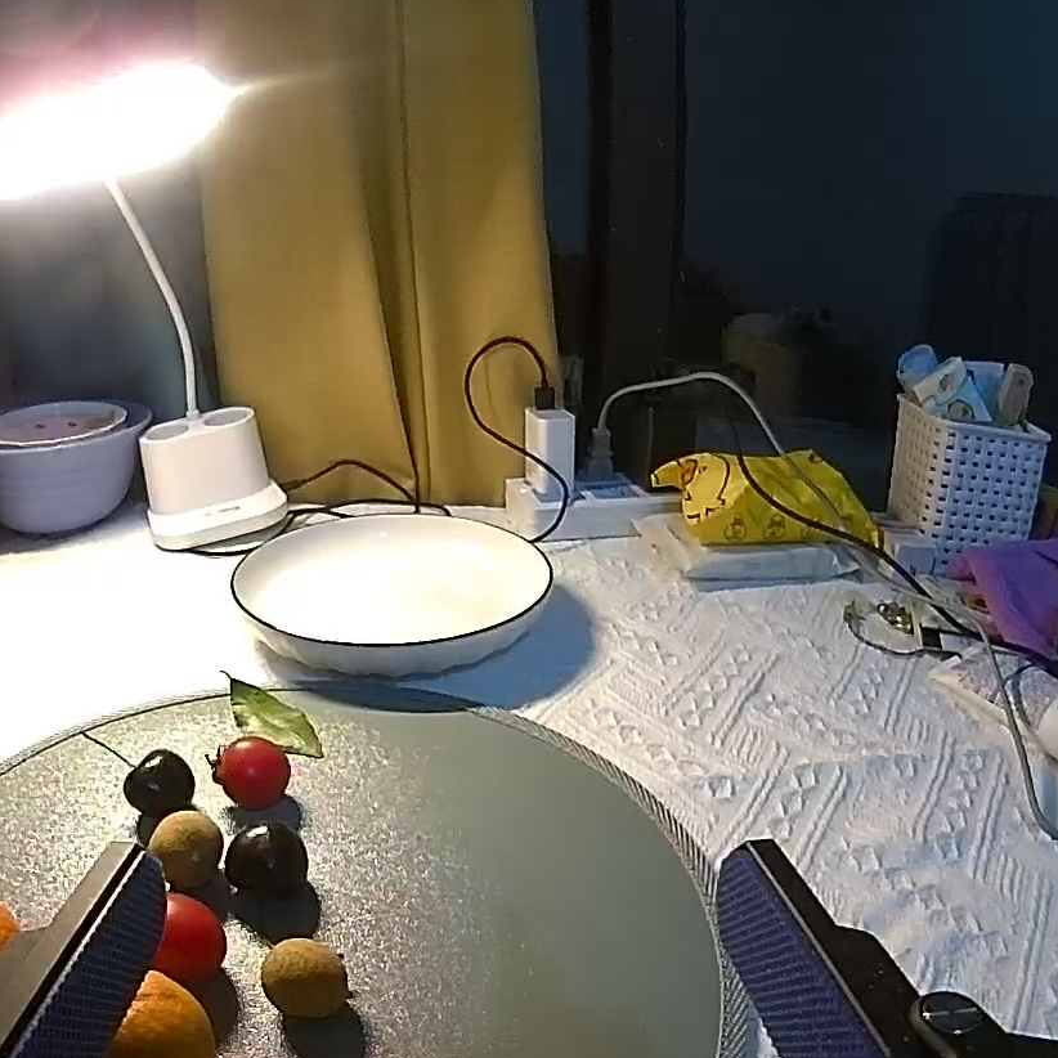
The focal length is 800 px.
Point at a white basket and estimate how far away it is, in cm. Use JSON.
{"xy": [963, 482], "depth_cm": 45.2}
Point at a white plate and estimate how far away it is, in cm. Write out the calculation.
Location: (370, 592)
Edge pixels: (233, 594), (547, 594)
Size in the image = 547 - 233 = 314 px
Real size ≈ 17.3 cm
Distance = focal length × real size / size in the image = 800 × 17.3 / 314 = 44.1 cm
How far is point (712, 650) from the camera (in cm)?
41.4
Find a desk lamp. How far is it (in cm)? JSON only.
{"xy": [211, 487], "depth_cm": 57.3}
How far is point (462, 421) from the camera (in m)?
0.591
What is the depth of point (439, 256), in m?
0.524
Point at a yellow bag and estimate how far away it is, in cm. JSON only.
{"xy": [720, 505], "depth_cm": 48.2}
